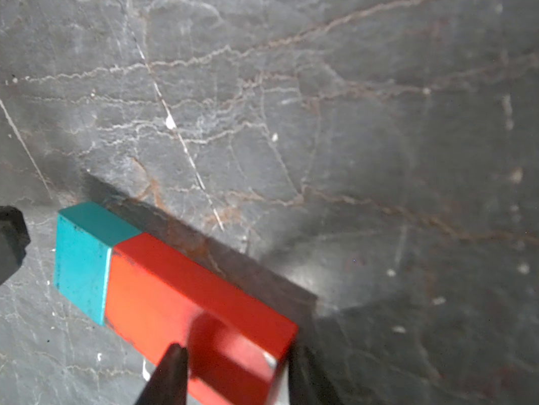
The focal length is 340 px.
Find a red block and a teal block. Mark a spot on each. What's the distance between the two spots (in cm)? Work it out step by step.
Red block: at (170, 302), depth: about 9.9 cm
Teal block: at (93, 229), depth: about 11.5 cm
Difference in the image plane: about 3.4 cm
Depth difference = 11.5 - 9.9 = 1.6 cm
Total distance = sqrt(difference in the image plane^2 + depth difference^2) = sqrt(3.4^2 + 1.6^2) = 3.8 cm
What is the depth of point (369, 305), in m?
0.08
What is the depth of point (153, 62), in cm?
10.5
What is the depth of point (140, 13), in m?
0.10
